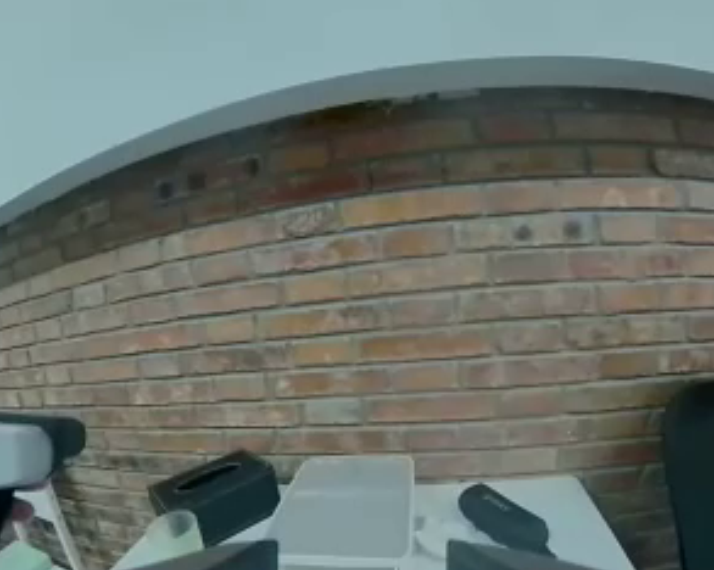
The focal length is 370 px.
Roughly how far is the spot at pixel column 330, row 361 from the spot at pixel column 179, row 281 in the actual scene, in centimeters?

34.1 centimeters.

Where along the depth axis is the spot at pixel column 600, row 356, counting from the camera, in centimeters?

56.0 centimeters.

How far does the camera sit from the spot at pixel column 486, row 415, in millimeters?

598 millimeters.

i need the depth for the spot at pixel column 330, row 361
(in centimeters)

64.5 centimeters.

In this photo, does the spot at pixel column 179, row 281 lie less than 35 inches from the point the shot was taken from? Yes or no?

Yes.

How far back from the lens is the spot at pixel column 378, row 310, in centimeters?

62.7 centimeters.

